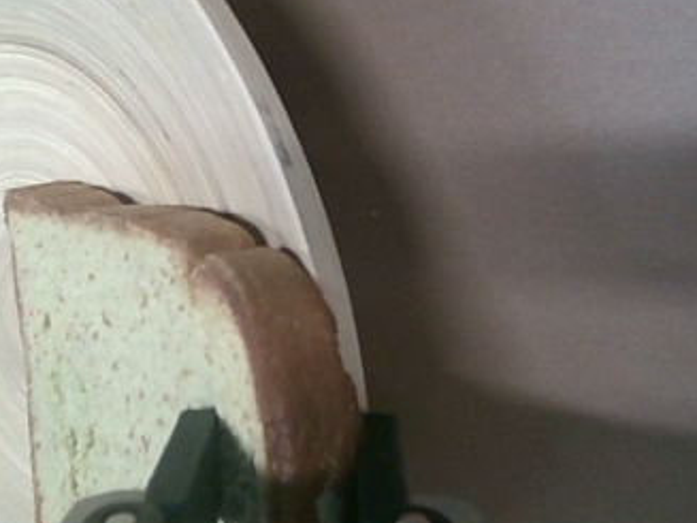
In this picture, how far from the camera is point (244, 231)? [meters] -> approximately 0.175 m
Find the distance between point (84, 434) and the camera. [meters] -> approximately 0.207 m
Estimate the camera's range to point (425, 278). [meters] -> approximately 0.196 m
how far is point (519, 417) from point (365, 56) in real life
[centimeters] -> approximately 9.0 cm
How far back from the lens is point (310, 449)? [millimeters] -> approximately 144 mm
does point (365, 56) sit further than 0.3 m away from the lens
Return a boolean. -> false
